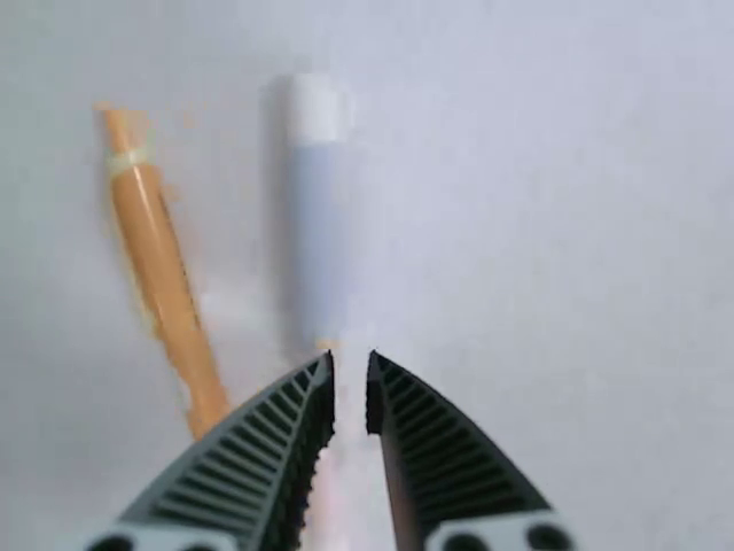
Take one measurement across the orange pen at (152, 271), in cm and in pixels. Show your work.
Actual size ≈ 1.5 cm
Opposite edges: (132, 277), (184, 262)
Size in the image = √((184 - 132)² + (277 - 262)²) = 54 px
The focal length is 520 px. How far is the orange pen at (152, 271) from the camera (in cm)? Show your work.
Depth = focal length · actual size / size in the image = 520 · 1.5 / 54 = 14.4 cm
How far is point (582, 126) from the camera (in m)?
0.14
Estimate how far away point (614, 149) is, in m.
0.14
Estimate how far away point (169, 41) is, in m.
0.13
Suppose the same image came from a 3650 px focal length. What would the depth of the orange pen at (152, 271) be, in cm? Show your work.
Depth = focal length · actual size / size in the image = 3650 · 1.5 / 54 = 101.4 cm
